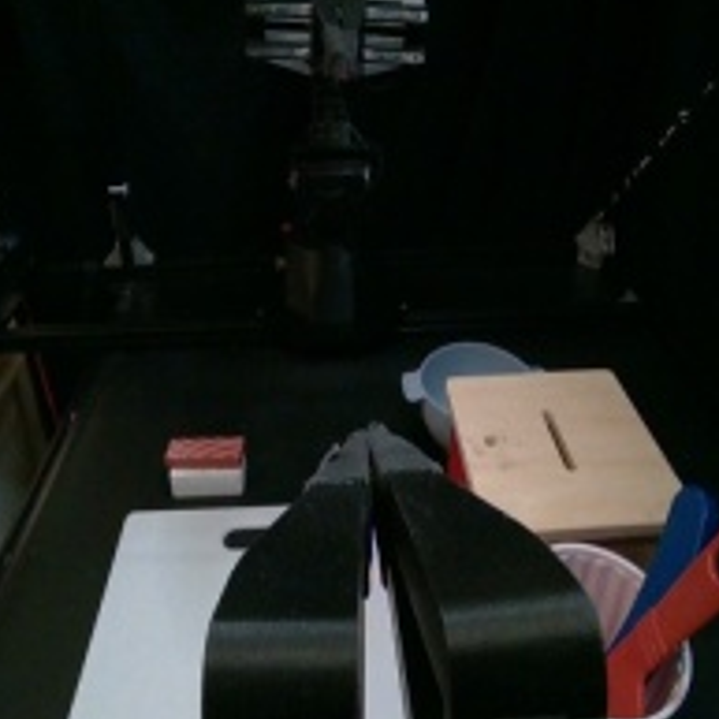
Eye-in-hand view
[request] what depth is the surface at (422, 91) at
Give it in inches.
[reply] The depth of the surface at (422, 91) is 33.6 inches.
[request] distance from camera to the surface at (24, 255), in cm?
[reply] The surface at (24, 255) appears at a camera distance of 82.5 centimeters.
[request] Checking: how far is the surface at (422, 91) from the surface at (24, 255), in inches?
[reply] Going straight from the surface at (422, 91) to the surface at (24, 255) covers 23.7 inches.
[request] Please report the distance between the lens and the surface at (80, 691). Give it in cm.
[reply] The surface at (80, 691) has a depth from the camera of 42.4 centimeters.
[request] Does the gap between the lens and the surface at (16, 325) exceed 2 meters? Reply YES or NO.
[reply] NO
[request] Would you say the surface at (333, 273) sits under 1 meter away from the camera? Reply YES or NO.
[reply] YES
